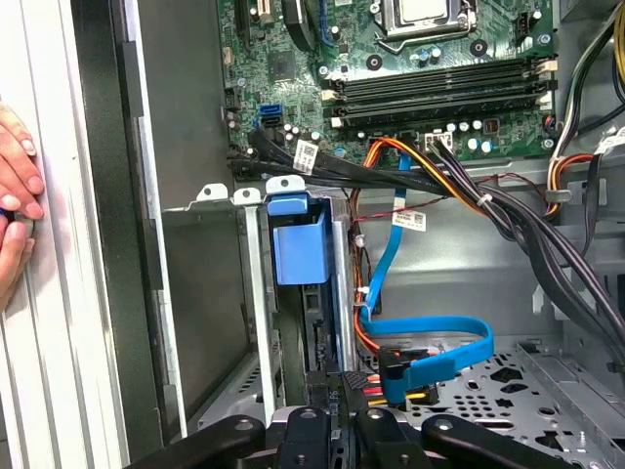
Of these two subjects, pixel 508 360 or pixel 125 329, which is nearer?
pixel 125 329

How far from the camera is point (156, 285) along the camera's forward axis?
173 millimetres

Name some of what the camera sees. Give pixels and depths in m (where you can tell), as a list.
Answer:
- disk (298, 249): 0.172 m
- blue data cable (435, 324)

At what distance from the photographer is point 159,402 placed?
174 millimetres

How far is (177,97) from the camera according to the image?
23.4cm

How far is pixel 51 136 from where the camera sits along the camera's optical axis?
0.368 metres

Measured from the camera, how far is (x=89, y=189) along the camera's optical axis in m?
0.366

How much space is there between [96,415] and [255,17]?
1.316ft

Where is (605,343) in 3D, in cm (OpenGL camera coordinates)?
(14.0, -4.9, -18.1)

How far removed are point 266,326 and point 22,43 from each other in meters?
0.385

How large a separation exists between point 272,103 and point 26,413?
407mm

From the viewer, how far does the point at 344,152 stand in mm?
295

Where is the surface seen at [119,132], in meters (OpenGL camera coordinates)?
(-0.081, 0.046, -0.163)

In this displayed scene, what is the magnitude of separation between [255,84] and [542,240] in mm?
234

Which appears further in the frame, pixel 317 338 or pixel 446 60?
pixel 446 60

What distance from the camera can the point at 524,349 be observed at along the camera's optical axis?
303mm

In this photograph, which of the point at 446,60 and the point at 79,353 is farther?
the point at 79,353

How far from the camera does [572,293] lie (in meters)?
0.187
